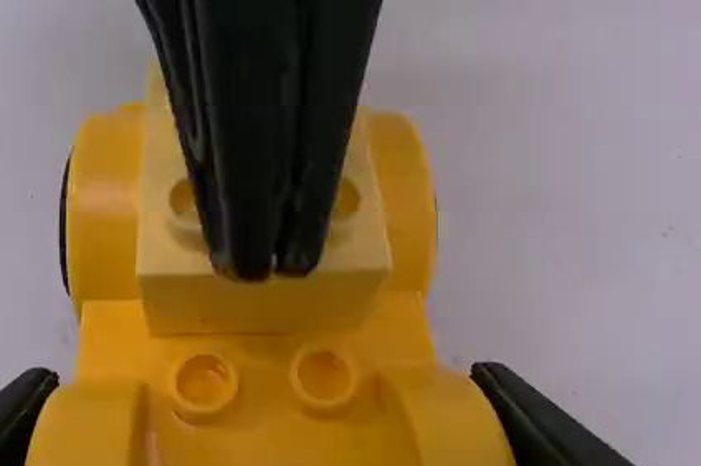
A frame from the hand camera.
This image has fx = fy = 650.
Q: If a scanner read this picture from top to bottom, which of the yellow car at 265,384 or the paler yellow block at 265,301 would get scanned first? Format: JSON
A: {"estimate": "the paler yellow block"}
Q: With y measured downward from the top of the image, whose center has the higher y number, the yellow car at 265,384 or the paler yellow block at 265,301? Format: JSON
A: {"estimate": "the yellow car"}
